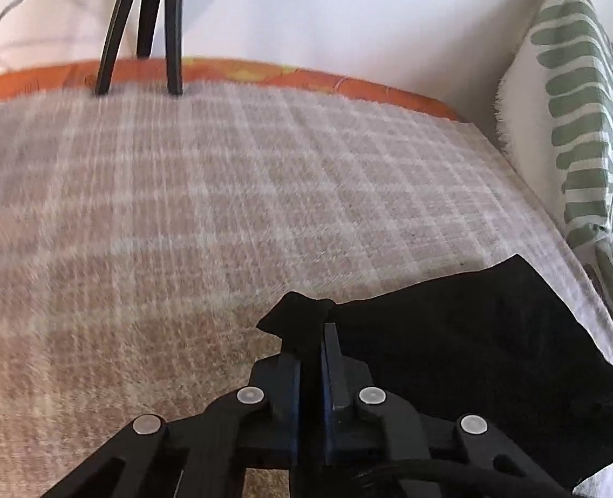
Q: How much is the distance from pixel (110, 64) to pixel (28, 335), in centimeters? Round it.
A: Estimated: 22 centimeters.
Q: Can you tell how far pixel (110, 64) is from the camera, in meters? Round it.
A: 0.21 meters from the camera.
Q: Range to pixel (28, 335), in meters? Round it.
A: It's 0.11 meters away.
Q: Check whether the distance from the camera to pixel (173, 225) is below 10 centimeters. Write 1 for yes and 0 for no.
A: 0
